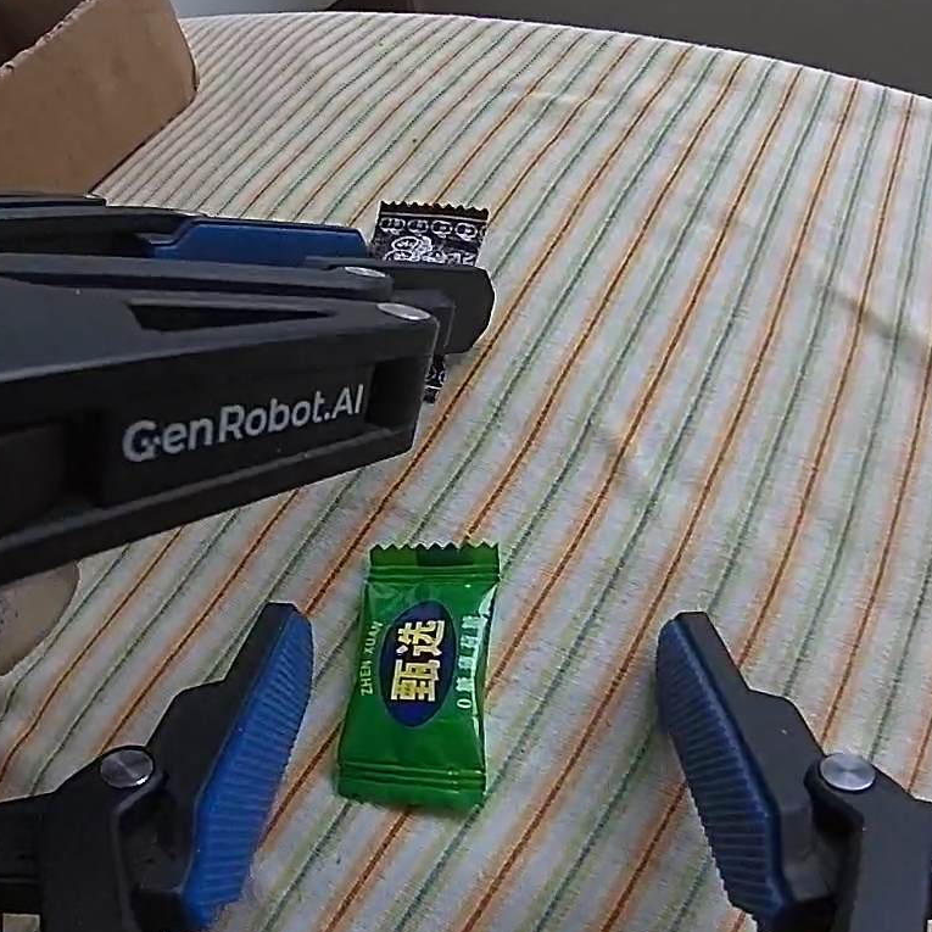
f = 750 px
**Do you know how wide the green candy packet is, in centimetres?**
Around 2.2 cm

**distance from camera to the green candy packet, in centimetres?**
Around 11.7 cm

